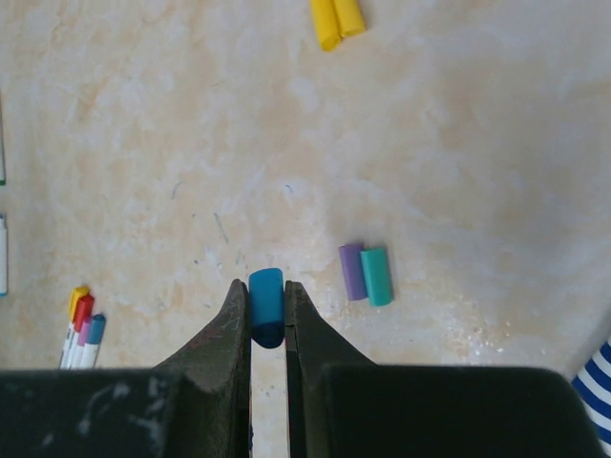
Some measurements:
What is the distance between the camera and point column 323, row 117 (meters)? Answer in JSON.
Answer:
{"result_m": 0.238}
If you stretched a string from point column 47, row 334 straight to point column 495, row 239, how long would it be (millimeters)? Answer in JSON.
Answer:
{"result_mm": 492}
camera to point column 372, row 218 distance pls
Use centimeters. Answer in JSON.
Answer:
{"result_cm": 22.6}
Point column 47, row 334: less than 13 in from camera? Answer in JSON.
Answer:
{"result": false}
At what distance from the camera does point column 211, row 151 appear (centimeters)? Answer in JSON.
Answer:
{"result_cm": 29.1}
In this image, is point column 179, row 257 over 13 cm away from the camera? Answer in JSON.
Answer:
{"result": true}
